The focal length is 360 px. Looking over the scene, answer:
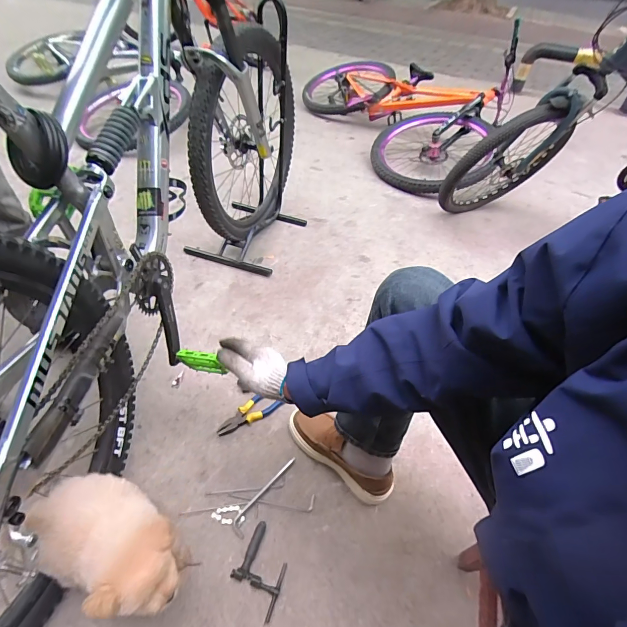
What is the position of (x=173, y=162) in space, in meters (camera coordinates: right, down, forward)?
(-0.660, -0.715, 1.706)

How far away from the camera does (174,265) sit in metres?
1.28

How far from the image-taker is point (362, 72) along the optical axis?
229.1 cm

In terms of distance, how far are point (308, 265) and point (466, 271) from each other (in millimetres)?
608

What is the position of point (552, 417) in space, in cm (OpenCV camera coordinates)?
(15.0, 6.5, 22.6)

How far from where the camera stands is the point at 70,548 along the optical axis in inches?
21.26

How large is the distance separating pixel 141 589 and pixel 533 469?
1.786 feet

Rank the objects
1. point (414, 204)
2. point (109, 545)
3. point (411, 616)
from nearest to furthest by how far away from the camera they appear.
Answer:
point (109, 545)
point (411, 616)
point (414, 204)

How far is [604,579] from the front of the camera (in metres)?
0.18

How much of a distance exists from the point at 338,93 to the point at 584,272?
2461 millimetres

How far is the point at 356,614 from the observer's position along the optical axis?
66.6cm

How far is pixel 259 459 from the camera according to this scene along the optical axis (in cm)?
85.6

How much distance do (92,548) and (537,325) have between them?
0.66 m

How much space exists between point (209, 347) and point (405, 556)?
71.2 centimetres

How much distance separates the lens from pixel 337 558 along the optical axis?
28.52 inches

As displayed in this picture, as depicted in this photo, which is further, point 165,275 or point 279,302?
point 279,302

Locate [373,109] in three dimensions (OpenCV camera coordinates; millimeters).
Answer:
(349, -1182, 2095)

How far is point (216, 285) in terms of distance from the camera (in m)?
1.25

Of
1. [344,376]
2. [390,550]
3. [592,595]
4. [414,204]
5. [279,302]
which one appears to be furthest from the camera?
[414,204]

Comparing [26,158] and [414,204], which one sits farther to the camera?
[414,204]

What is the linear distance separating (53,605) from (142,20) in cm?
105.2

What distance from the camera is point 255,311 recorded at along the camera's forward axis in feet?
3.82

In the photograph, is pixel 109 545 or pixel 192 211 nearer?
pixel 109 545
